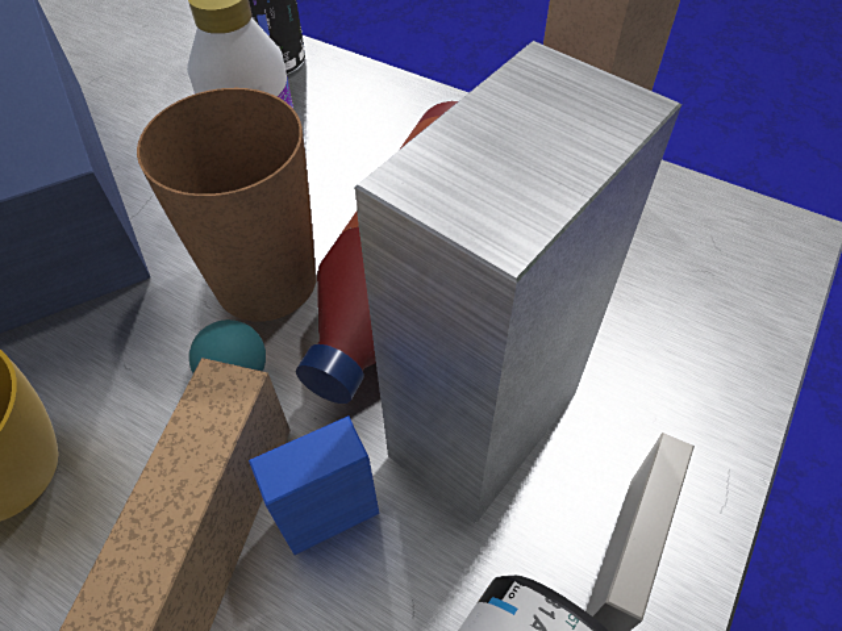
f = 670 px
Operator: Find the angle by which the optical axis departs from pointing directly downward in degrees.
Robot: Roughly 35 deg
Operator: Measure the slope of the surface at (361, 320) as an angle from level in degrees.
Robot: Roughly 36 deg
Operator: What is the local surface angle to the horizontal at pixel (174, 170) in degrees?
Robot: Roughly 86 deg
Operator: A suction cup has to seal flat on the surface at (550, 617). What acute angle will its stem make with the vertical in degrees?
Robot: Roughly 14 deg
